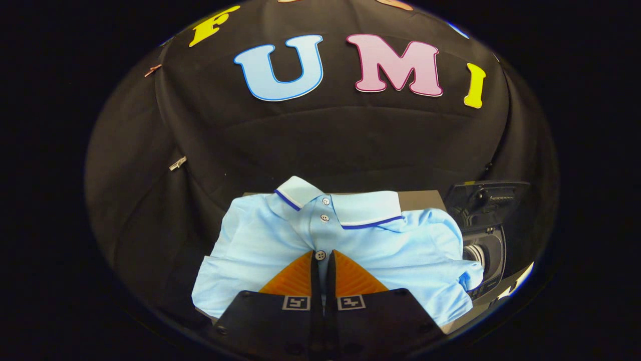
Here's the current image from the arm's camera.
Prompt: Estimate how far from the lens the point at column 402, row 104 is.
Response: about 515 mm

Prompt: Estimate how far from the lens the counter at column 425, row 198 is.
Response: about 243 mm

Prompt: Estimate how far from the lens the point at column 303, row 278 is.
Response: about 93 mm

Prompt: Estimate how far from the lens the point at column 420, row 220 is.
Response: about 193 mm

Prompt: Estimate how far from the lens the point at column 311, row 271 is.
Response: about 103 mm

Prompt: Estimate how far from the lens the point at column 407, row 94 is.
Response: about 475 mm

